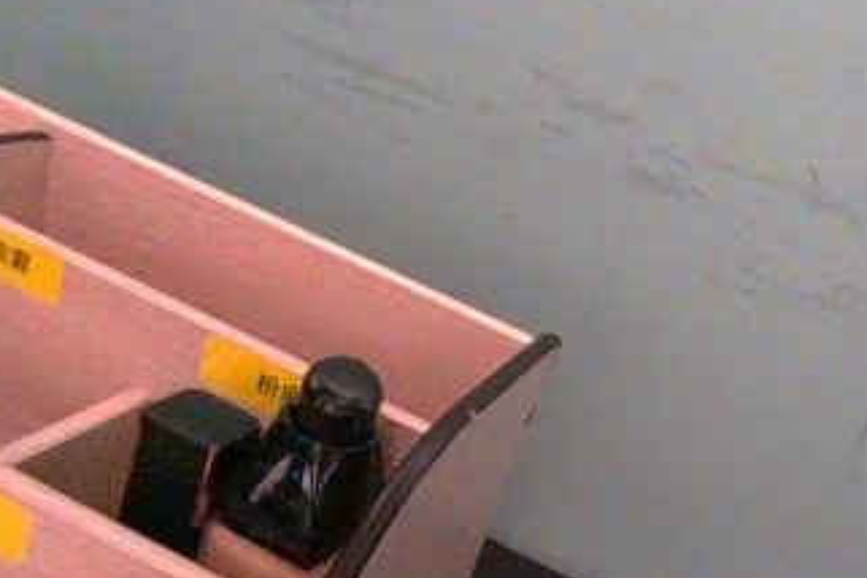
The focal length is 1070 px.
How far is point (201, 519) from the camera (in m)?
0.225
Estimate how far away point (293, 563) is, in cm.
22.0
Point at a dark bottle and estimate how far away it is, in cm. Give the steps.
Location: (309, 482)
Endpoints: (262, 547), (378, 381)
Apparent size = sqrt((378 - 262)^2 + (547 - 381)^2) = 203 px
True size: about 4.2 cm
Depth = focal length * true size / apparent size = 1070 * 4.2 / 203 = 22.1 cm
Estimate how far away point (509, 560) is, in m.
0.446
